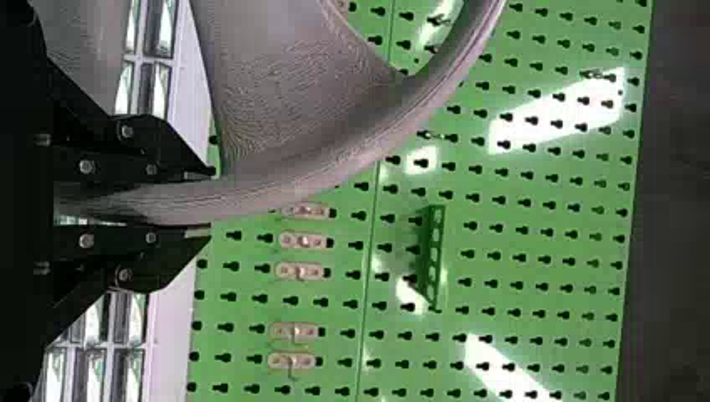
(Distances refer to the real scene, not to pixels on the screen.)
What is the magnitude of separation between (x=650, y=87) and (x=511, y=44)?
14.22 inches

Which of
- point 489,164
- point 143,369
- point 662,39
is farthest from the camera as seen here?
point 662,39

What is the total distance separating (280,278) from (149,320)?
20.9 centimetres

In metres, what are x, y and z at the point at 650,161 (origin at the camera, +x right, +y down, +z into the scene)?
(0.623, -0.091, 0.759)

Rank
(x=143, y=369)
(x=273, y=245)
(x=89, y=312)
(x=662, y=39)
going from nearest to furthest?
(x=89, y=312)
(x=143, y=369)
(x=273, y=245)
(x=662, y=39)

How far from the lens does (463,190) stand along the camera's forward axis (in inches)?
24.93

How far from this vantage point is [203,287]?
578mm

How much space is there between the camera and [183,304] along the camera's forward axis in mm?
529

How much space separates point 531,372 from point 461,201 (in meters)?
0.34

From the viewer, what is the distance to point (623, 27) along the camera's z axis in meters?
0.67

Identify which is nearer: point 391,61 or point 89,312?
point 89,312

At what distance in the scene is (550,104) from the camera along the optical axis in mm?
654

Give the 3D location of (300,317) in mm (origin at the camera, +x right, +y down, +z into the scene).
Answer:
(-93, 187, 599)

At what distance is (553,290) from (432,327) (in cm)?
23.6

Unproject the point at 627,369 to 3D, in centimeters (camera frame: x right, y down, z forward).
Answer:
(57.1, 34.8, 75.5)

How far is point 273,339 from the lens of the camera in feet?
1.95

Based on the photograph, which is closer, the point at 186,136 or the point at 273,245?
the point at 186,136

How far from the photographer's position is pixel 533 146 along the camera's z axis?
2.148 ft

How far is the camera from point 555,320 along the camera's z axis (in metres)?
0.66

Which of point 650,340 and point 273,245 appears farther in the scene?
point 650,340

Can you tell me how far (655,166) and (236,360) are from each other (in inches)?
35.93

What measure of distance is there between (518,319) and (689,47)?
27.15 inches

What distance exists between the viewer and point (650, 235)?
0.76 m
